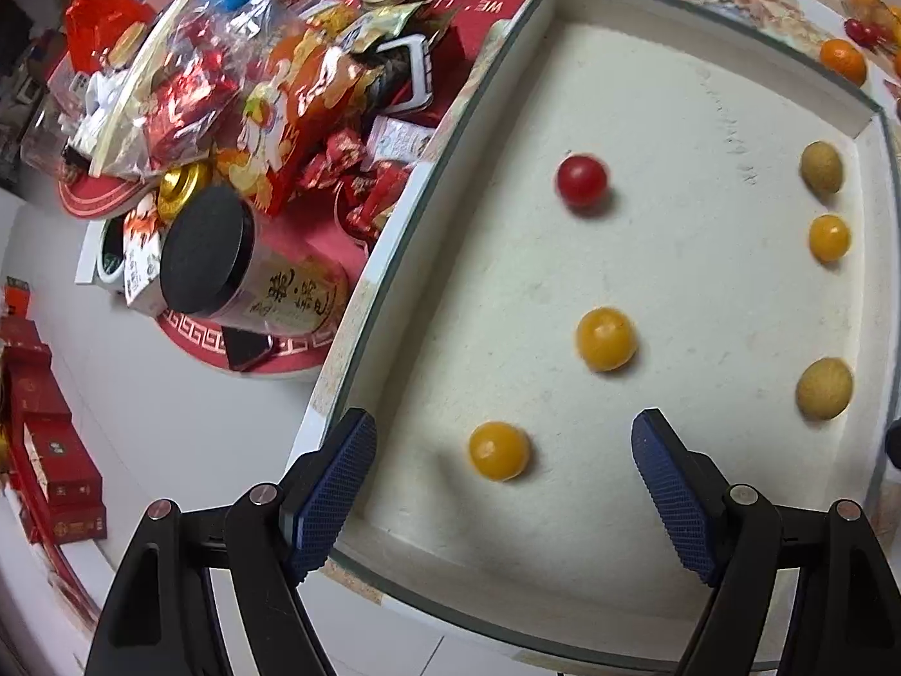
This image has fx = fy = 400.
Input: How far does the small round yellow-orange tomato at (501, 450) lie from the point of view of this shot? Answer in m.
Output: 0.128
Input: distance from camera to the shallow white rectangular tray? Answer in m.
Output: 0.165
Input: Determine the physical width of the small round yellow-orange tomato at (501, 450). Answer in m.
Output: 0.021
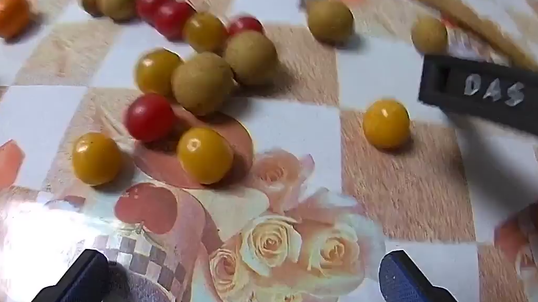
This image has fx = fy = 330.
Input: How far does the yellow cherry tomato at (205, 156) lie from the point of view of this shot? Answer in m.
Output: 0.112
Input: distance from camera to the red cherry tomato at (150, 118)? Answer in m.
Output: 0.121
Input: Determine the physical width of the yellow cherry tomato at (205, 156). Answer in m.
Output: 0.021
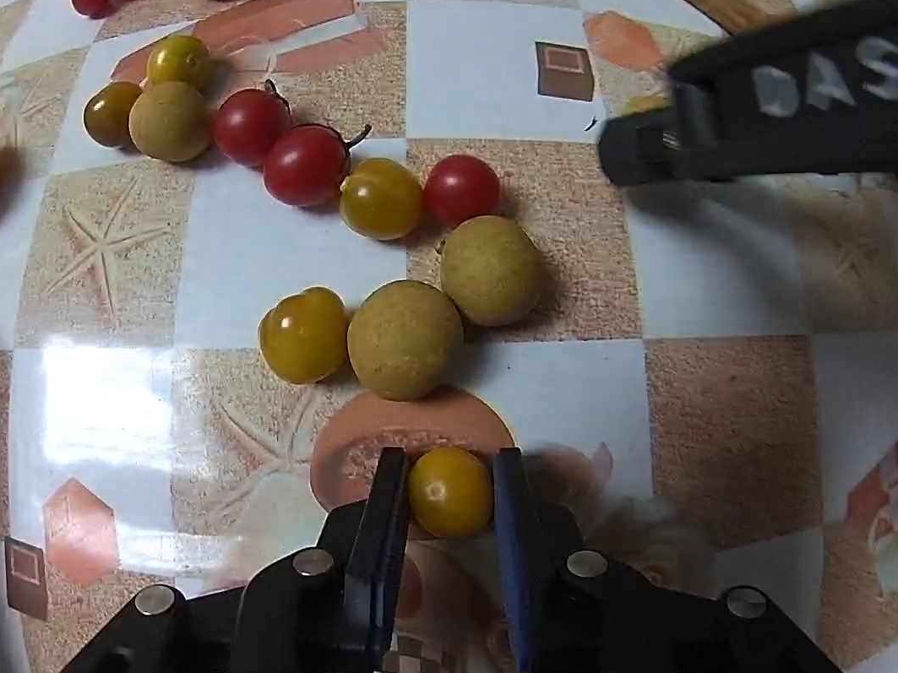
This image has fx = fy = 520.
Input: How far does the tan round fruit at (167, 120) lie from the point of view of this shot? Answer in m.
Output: 0.127
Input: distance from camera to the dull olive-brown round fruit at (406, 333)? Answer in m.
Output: 0.115
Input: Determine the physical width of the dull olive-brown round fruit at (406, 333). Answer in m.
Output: 0.024
